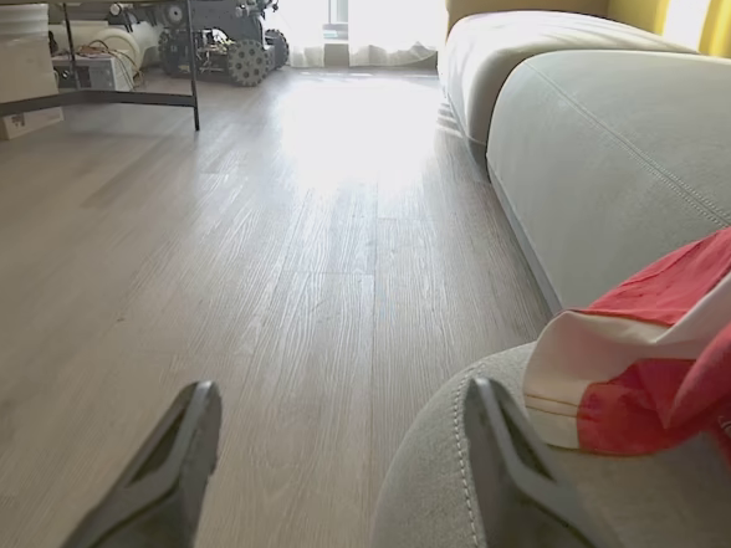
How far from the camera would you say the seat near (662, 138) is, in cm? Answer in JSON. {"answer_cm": 72.3}
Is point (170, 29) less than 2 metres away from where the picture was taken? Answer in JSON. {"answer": false}
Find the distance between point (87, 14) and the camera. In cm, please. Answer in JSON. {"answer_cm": 296.2}
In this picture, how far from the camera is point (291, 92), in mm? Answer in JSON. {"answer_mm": 2836}
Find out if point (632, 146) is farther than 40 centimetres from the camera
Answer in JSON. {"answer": true}
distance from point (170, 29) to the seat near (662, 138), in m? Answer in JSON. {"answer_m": 3.014}
